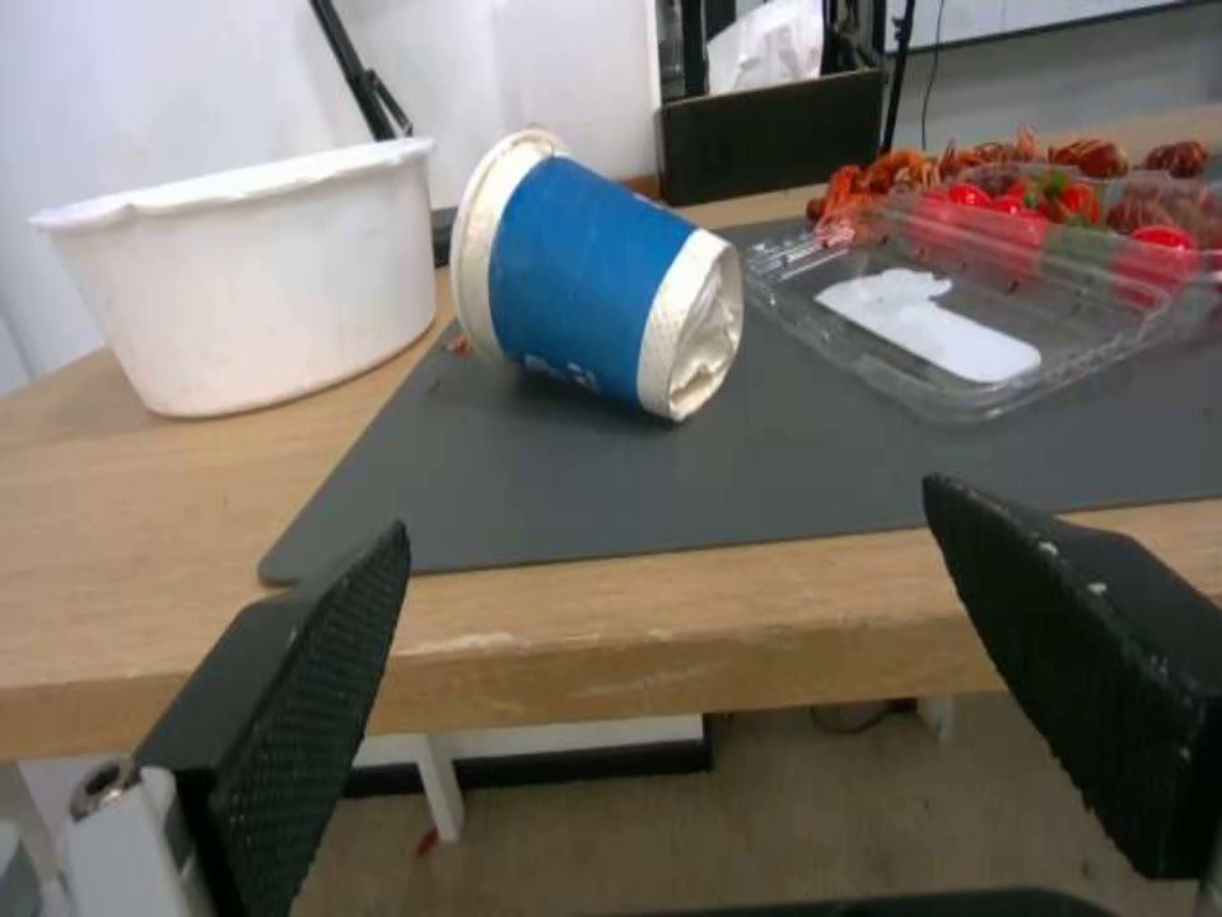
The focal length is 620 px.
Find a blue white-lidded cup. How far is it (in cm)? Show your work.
Location: (587, 284)
Edges: (456, 222), (742, 321)
Span in the image = sqrt((742 - 456)^2 + (321 - 222)^2) = 303 px
Actual span: about 13.2 cm
Distance from the camera = focal length * actual span / span in the image = 620 * 13.2 / 303 = 27.0 cm
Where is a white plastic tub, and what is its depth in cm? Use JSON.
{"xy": [243, 288], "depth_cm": 31.8}
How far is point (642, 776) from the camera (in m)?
1.07
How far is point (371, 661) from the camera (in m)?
0.10
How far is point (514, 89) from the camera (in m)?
0.70
